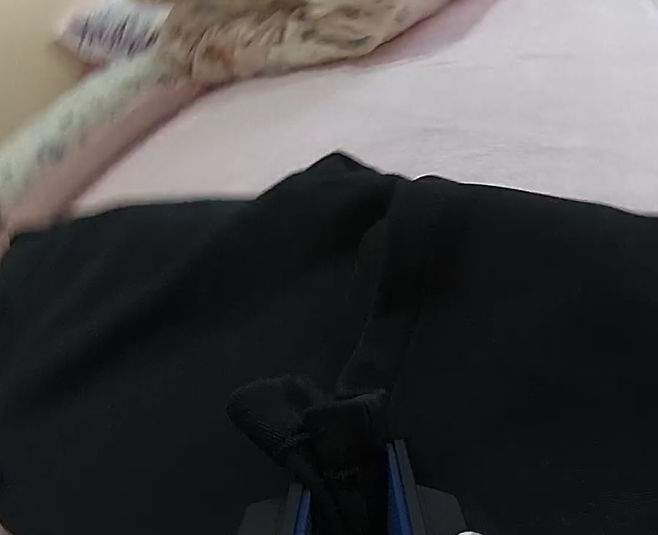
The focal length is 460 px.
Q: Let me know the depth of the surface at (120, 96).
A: 0.616 m.
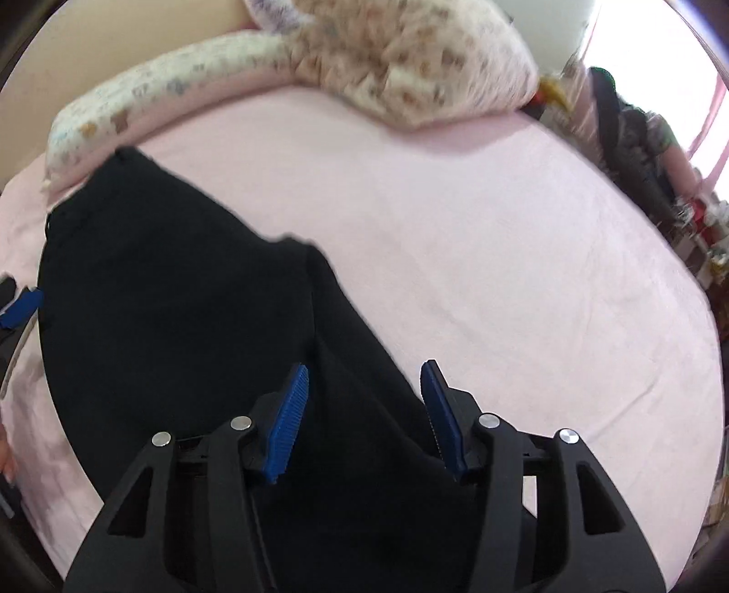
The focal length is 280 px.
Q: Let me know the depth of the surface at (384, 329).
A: 0.231 m.
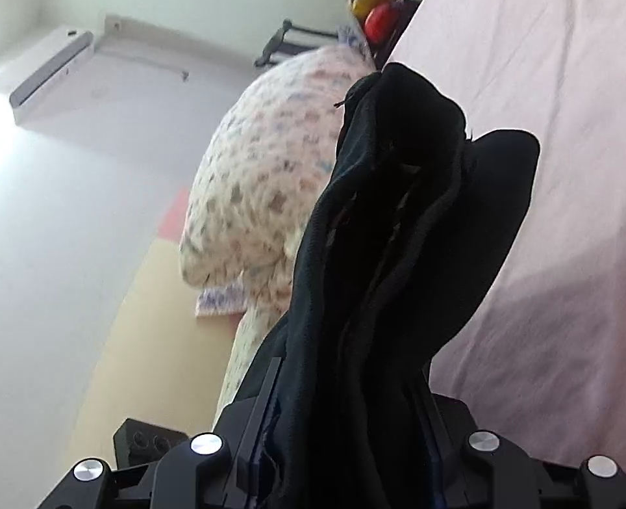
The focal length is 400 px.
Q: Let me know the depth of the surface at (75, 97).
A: 2.125 m.
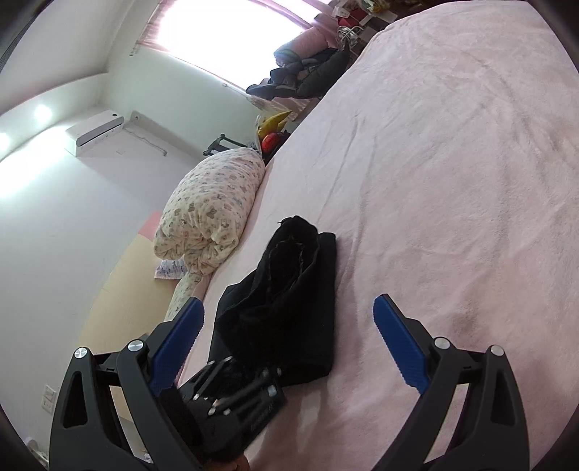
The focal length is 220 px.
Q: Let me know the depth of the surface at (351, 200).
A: 0.326 m.
